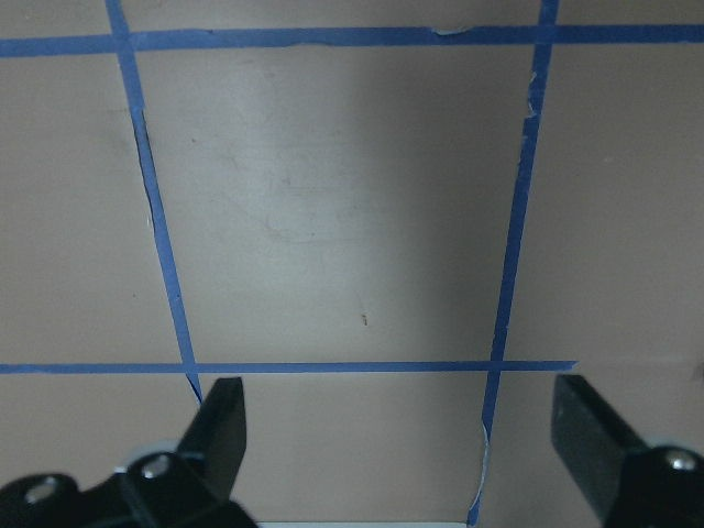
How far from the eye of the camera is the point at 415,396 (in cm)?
41.7

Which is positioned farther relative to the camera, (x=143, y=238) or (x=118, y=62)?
(x=143, y=238)

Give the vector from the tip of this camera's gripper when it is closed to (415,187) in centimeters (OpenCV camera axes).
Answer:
(2.3, -8.7, 17.3)

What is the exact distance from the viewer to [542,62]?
0.296m

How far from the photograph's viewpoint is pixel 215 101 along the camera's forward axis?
307 mm

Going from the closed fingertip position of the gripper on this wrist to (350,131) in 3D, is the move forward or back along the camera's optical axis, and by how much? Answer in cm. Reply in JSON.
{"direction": "forward", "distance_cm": 15.6}

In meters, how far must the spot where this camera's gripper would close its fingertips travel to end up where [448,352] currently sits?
0.245

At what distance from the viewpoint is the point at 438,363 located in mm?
401

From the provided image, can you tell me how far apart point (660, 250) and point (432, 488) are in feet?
0.928

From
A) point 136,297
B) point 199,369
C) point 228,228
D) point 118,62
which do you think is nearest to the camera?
point 118,62

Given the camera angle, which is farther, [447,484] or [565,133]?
[447,484]

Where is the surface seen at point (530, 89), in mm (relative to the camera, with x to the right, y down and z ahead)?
(100, -102, 303)

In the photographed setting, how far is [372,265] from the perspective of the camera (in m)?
0.360

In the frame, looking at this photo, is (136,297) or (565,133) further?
(136,297)

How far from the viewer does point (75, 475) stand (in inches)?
18.26

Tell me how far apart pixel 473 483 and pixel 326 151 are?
332 millimetres

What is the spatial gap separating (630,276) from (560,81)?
5.96 inches

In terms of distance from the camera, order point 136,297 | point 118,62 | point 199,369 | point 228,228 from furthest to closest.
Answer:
point 199,369 > point 136,297 > point 228,228 > point 118,62

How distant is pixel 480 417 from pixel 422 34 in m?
0.299

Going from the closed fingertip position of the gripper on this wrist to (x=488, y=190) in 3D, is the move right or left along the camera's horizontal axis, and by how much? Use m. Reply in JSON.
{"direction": "right", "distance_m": 0.071}

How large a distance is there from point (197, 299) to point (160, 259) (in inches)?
1.55

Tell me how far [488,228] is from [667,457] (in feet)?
0.844

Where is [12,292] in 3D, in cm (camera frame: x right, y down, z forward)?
(-25.2, 2.1, 37.1)

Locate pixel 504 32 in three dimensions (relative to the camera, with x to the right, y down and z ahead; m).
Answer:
(0.080, -0.129, 0.289)

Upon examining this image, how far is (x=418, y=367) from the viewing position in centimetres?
40.3

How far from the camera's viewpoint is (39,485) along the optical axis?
0.090m

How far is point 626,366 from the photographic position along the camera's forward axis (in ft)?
1.321
